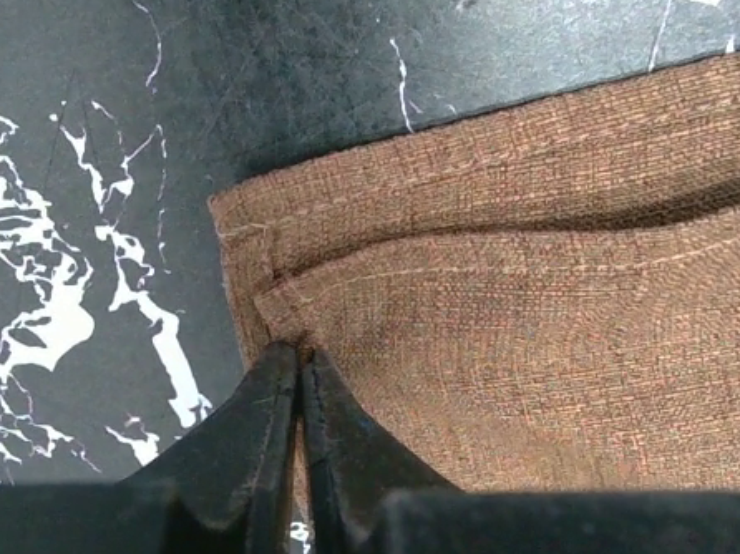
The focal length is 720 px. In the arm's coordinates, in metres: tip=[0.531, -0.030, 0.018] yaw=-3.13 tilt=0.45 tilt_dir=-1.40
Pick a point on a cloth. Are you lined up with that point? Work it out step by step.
Cloth: pixel (661, 281)
Going straight down, the gripper lands at: (297, 356)
Error right in the picture ≈ 0.069 m
Error up in the picture ≈ 0.021 m
Picture right, in the arm's axes = (cos(yaw), sin(yaw)) = (cos(-3.13), sin(-3.13)) = (-1.000, -0.012)
Picture up, in the arm's axes = (-sin(yaw), cos(yaw)) = (0.012, -1.000)
Move = error right × picture right + error up × picture up = 0.069 × (-1.000, -0.012) + 0.021 × (0.012, -1.000) = (-0.069, -0.022) m
Target = tip + move = (0.531, -0.030) + (-0.069, -0.022) = (0.462, -0.052) m
Length of the move = √((-0.069)² + (-0.022)²) = 0.072 m
Lined up (within 0.02 m)? 0.072 ≥ 0.02, so no
